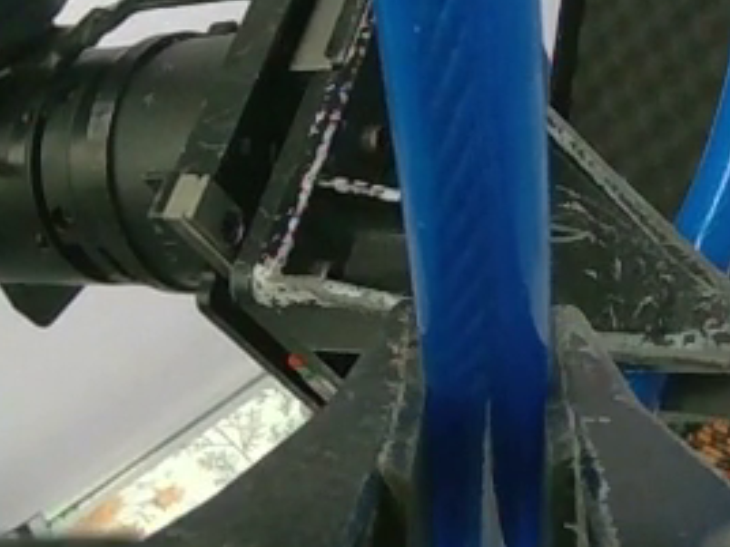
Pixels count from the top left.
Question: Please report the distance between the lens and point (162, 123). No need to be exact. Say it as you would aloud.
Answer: two hundred forty-seven millimetres

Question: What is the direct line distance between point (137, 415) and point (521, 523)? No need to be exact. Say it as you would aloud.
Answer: seven hundred eighty-eight millimetres

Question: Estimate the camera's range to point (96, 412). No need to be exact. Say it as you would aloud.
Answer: eight hundred sixty-six millimetres

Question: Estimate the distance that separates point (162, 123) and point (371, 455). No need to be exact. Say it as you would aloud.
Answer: one hundred sixty-two millimetres

